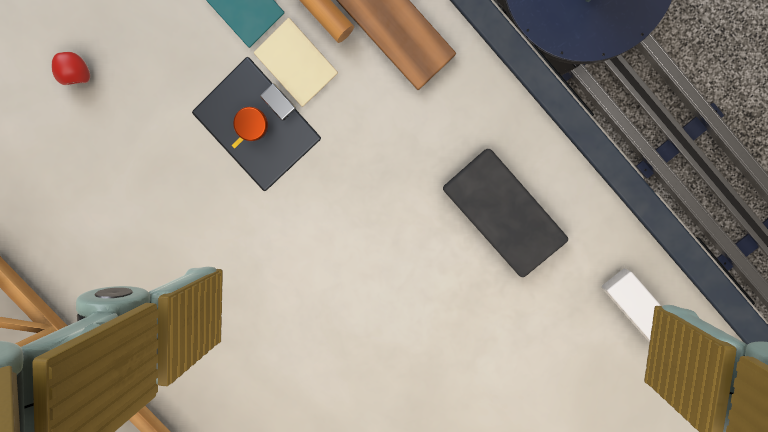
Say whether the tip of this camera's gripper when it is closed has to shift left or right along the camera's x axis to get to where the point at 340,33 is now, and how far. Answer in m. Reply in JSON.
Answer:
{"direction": "left", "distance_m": 0.092}

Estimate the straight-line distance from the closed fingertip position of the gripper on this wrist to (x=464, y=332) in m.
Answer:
0.721

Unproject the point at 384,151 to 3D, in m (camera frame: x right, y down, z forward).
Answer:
(0.001, -0.117, 0.846)

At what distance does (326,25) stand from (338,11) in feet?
0.101

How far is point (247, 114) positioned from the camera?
2.672ft

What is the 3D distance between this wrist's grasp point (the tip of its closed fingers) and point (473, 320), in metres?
0.715

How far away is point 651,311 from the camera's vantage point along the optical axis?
0.825 m

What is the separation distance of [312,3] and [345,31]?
71 millimetres

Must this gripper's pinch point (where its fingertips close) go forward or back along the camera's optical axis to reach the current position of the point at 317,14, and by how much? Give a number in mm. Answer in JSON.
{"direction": "forward", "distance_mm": 595}

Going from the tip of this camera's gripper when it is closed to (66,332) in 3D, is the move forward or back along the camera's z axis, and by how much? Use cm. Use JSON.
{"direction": "back", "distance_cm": 6.8}

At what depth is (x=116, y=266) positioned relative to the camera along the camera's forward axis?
0.903 metres

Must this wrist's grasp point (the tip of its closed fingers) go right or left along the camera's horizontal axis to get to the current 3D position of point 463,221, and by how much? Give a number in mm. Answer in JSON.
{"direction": "right", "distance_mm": 127}

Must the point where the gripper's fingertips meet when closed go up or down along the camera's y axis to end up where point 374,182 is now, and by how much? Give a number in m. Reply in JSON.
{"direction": "up", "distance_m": 0.106}

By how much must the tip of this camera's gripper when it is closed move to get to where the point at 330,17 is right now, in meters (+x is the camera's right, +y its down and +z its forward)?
(-0.109, -0.378, 0.589)

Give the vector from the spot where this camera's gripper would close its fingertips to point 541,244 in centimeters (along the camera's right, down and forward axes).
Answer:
(25.9, 0.6, 62.9)

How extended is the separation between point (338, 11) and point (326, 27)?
0.033m

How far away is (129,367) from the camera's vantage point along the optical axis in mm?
138

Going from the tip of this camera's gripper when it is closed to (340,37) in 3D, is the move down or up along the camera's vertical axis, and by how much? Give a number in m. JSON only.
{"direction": "up", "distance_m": 0.350}

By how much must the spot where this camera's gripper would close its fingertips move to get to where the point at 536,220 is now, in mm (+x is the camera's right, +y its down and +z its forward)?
(249, -37, 624)

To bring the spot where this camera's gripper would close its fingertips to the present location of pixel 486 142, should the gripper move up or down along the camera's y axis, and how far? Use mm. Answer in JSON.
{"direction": "up", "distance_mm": 176}
